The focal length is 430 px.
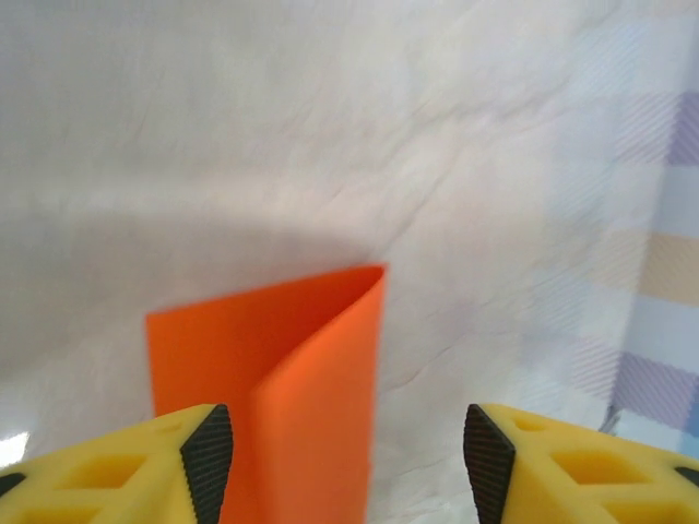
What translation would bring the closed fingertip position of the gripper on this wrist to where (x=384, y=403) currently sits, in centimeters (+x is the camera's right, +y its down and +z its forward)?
(1.9, 3.2, 11.4)

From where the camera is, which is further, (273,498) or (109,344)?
(273,498)

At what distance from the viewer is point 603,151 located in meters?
0.336

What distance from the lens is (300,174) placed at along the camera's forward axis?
0.143 meters

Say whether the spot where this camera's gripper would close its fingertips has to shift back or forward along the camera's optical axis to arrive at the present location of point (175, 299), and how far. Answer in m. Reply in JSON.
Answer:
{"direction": "forward", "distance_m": 0.030}

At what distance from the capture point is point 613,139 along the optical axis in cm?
34.7

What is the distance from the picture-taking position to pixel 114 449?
69 mm

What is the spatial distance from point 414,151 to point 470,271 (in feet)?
0.276

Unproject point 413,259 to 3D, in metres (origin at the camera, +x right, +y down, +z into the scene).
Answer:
(0.032, -0.002, 0.196)

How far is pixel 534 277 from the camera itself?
297 millimetres

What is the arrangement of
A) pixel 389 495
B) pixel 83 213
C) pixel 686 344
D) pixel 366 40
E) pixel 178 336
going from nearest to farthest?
pixel 83 213 → pixel 178 336 → pixel 366 40 → pixel 389 495 → pixel 686 344

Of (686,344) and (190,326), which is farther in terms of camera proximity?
(686,344)

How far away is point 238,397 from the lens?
0.481 feet

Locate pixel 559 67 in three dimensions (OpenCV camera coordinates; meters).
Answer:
(0.129, -0.118, 0.254)

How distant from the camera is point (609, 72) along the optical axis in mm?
311

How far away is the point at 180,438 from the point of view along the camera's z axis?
0.072 m

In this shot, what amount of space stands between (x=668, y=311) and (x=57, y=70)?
27.74 inches

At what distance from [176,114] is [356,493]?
184 millimetres

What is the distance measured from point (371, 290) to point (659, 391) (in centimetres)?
62.6

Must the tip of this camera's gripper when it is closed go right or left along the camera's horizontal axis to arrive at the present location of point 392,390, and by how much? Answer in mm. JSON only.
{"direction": "right", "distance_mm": 23}

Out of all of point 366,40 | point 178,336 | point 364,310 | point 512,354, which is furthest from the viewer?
point 512,354

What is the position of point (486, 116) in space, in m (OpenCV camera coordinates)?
(0.071, -0.073, 0.212)

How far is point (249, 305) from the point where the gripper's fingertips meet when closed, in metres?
0.061

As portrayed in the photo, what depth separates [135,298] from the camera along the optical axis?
115mm

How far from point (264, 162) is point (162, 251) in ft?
0.134

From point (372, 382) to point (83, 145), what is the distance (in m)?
0.146

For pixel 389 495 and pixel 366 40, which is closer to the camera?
pixel 366 40
